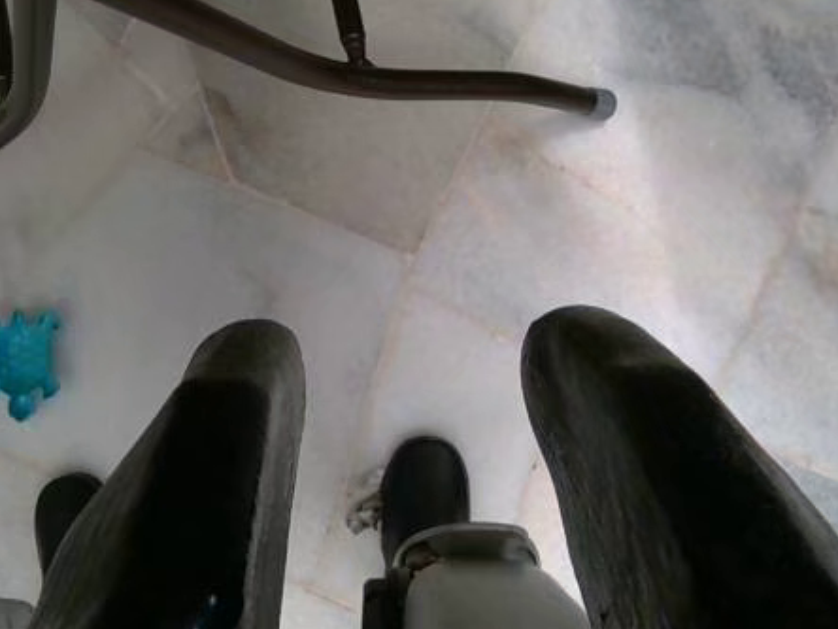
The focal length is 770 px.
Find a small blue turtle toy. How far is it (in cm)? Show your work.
Pixel: (21, 359)
Edge pixels: (17, 312), (17, 420)
Size in the image = 420 − 312 = 108 px
True size ≈ 9.2 cm
Distance = focal length × true size ÷ size in the image = 770 × 9.2 ÷ 108 = 65.6 cm
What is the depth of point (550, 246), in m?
0.651
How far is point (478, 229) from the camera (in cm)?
65.4
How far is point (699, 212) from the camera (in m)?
0.651
